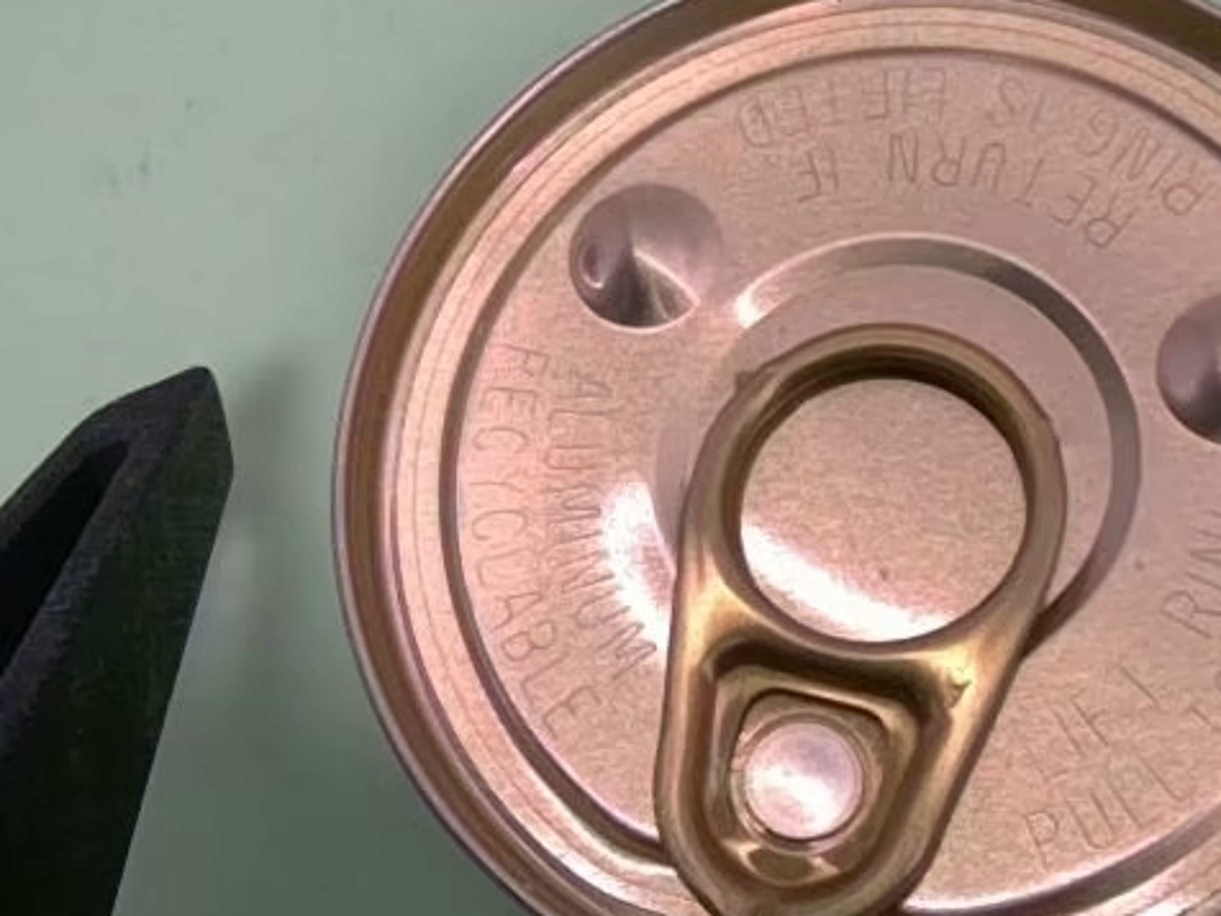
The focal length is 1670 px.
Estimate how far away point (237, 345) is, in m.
0.146
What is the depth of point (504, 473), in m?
0.100
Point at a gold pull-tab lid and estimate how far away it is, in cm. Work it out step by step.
Position in the image: (863, 717)
Edge pixels: (675, 587), (1006, 689)
Size in pixels = √((1006 − 675)² + (689 − 587)²) = 346 px
Real size ≈ 2.0 cm
Distance = focal length × real size ÷ size in pixels = 1670 × 2.0 ÷ 346 = 9.7 cm
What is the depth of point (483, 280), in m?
0.103
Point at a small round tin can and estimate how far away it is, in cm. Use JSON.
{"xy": [919, 465], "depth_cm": 9.7}
